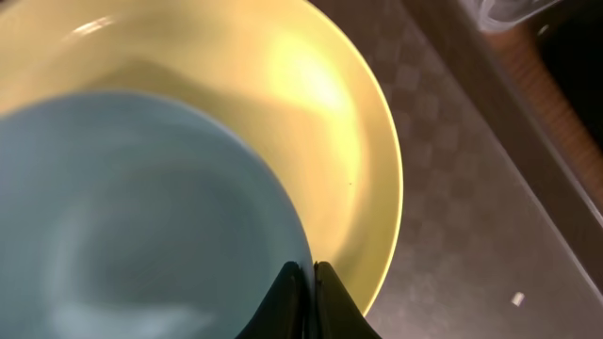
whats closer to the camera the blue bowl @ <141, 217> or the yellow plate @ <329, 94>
That would be the blue bowl.
